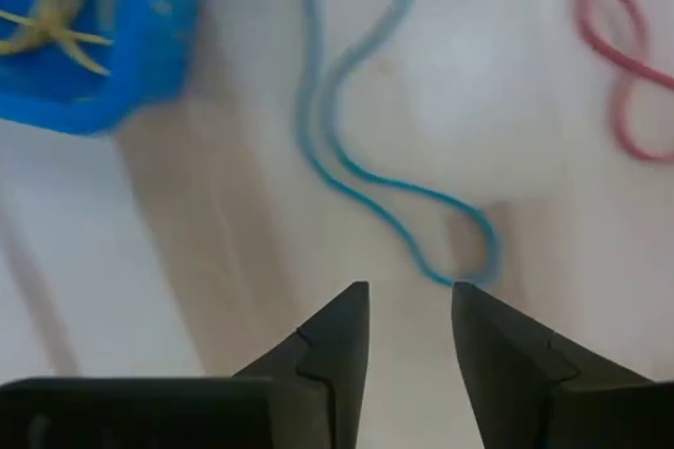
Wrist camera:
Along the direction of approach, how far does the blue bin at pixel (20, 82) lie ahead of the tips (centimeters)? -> Roughly 1.9 centimeters ahead of the tips.
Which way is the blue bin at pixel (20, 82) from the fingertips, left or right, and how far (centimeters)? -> Around 10.6 centimeters left.
